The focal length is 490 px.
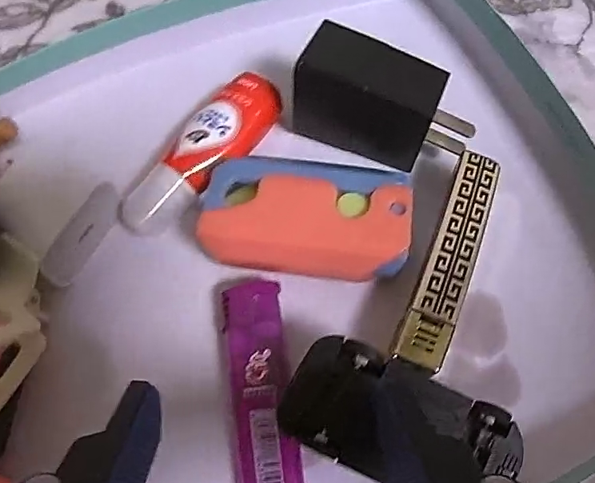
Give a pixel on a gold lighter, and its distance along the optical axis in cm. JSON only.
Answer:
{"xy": [456, 260], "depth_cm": 15.4}

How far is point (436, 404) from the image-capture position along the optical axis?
0.133 metres

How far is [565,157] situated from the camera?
0.590 ft

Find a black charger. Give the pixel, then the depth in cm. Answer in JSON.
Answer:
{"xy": [368, 100], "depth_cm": 16.4}

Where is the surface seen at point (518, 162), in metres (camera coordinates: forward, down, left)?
(0.193, -0.034, -0.094)

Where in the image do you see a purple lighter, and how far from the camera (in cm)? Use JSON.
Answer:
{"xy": [264, 396], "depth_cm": 14.8}

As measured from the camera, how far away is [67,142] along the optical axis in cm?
20.2

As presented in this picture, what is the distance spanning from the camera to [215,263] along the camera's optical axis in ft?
0.583

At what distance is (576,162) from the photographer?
0.573ft

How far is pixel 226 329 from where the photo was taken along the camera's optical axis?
0.160 meters

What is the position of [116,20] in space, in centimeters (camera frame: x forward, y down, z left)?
(19.5, -10.0, 8.0)

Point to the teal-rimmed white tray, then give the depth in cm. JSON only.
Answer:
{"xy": [536, 260], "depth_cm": 17.6}

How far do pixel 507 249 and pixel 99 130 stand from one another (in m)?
0.179

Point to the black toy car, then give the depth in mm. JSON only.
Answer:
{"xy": [384, 412], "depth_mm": 107}

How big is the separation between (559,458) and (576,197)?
10.2 cm

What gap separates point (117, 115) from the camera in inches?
8.14

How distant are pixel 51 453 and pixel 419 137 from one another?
176 millimetres

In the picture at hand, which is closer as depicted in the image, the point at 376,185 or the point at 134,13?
the point at 376,185

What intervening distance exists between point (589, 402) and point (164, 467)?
6.14 inches

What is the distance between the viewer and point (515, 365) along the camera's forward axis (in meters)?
0.160

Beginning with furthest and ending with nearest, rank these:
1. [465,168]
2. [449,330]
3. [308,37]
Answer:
[308,37]
[465,168]
[449,330]

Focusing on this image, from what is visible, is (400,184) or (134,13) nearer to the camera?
(400,184)
